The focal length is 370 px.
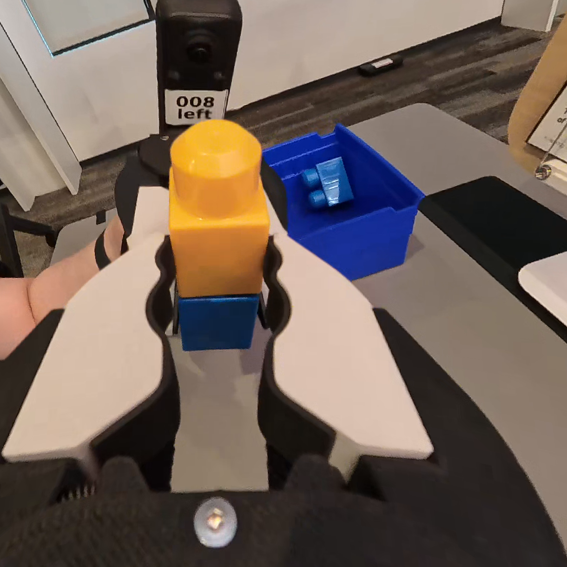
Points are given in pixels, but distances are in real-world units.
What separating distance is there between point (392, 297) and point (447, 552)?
1.340ft

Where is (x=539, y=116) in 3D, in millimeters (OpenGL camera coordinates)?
(211, 145, -354)

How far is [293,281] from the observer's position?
106 millimetres

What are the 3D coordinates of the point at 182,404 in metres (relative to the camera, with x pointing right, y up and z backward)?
(-0.112, -0.126, -0.392)

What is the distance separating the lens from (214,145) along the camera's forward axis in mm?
102

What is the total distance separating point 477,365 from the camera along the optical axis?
38.5 centimetres

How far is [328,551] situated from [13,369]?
0.066 m

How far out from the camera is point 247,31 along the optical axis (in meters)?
2.453

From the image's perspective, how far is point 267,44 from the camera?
2.541 m

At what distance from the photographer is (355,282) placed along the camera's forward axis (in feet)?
1.551

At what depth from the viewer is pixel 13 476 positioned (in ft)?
0.178

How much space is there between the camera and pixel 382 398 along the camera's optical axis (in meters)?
0.077

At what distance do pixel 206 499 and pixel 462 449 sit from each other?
44 millimetres

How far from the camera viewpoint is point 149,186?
202 mm

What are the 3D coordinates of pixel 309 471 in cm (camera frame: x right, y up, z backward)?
(0.3, -2.9, -6.3)
